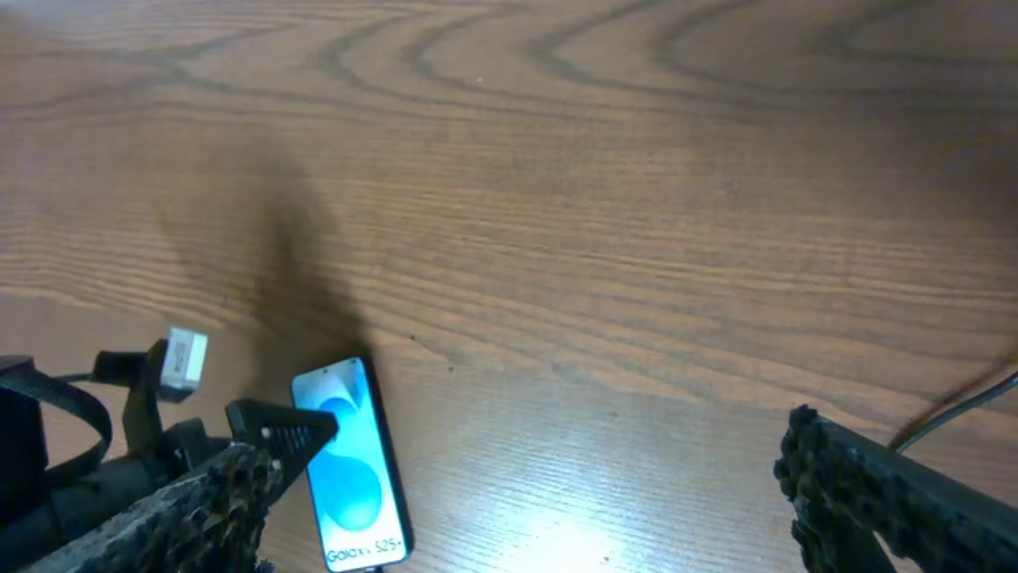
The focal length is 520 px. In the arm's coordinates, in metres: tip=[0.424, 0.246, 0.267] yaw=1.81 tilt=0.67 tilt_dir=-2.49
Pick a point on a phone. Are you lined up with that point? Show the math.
Phone: pixel (358, 502)
Where the gripper would land, going straight down: (626, 404)
Error right in the picture ≈ -0.202 m
Error up in the picture ≈ -0.077 m
Picture right, in the arm's axes = (cos(yaw), sin(yaw)) = (cos(1.81), sin(1.81)) = (-0.237, 0.972)
Picture up, in the arm's axes = (-sin(yaw), cos(yaw)) = (-0.972, -0.237)
Move = error right × picture right + error up × picture up = -0.202 × (-0.237, 0.972) + (-0.077) × (-0.972, -0.237) = (0.123, -0.178) m
New position = tip + move = (0.424, 0.246) + (0.123, -0.178) = (0.547, 0.068) m
Length of the move = √(0.123² + (-0.178)²) = 0.216 m
Lined up (within 0.02 m)? 0.216 ≥ 0.02, so no
